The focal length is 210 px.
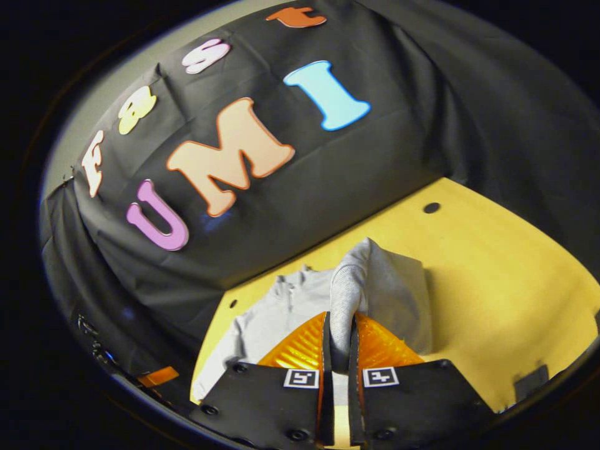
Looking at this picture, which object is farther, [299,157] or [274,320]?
[299,157]

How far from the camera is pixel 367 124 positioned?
1.781 ft

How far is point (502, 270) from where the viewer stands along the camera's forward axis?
21.4 cm

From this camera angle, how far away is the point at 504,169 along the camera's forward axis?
451 mm

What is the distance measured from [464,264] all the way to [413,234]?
0.189 m

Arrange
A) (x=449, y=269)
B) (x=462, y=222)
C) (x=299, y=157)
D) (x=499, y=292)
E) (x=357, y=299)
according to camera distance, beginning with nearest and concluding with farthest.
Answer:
(x=357, y=299) < (x=499, y=292) < (x=449, y=269) < (x=462, y=222) < (x=299, y=157)

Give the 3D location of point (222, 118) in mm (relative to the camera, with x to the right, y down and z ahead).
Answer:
(-290, -412, 570)

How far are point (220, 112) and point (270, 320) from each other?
0.772 metres

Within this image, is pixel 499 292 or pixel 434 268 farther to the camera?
pixel 434 268

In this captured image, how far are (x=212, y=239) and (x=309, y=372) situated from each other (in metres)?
0.752

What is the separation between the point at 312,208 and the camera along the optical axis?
661mm

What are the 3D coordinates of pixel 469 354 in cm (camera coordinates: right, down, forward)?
(23.4, 22.1, 15.2)

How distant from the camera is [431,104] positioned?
0.479m

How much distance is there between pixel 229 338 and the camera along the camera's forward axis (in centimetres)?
51.0

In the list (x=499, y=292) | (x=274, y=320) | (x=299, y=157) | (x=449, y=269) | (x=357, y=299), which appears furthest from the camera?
(x=299, y=157)

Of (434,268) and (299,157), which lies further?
(299,157)

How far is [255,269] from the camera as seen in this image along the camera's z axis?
0.792m

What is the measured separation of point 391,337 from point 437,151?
0.746m

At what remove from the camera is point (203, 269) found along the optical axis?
77.8cm

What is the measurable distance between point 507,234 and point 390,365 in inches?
17.53

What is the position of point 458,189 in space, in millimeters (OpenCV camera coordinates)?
(504, -141, 491)

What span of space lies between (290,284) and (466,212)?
56.7cm

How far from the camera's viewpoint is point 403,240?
47.7cm
